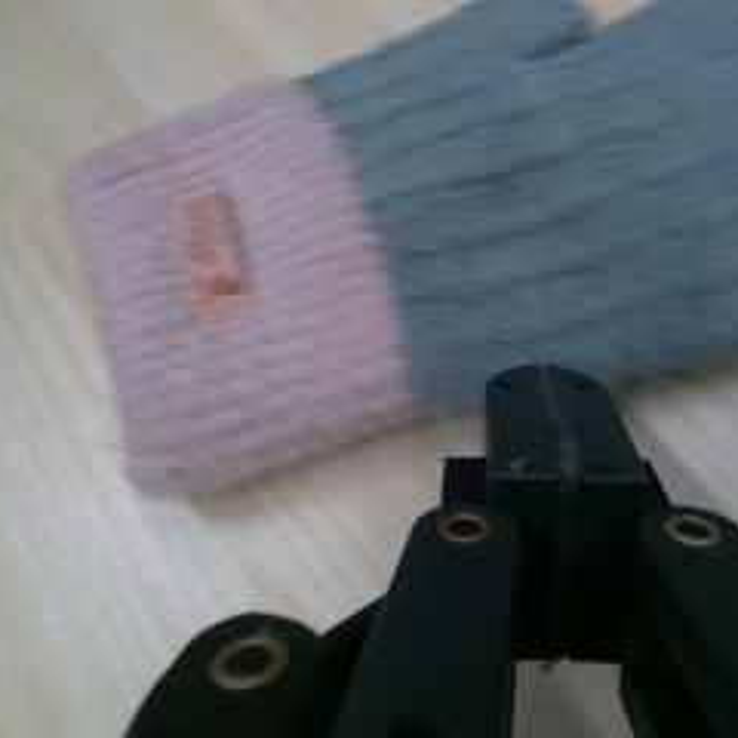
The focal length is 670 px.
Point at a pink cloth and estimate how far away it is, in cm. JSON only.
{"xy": [262, 379], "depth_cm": 11.6}
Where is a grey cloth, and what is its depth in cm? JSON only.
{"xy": [653, 201], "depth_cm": 12.0}
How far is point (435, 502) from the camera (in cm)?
11.4
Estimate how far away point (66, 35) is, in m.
0.173
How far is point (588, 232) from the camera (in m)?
0.119
